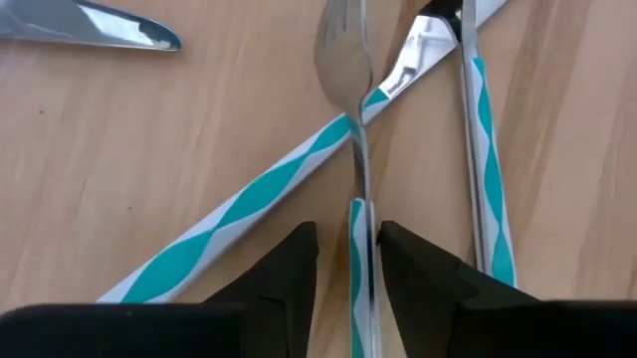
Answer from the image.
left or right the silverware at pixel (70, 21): left
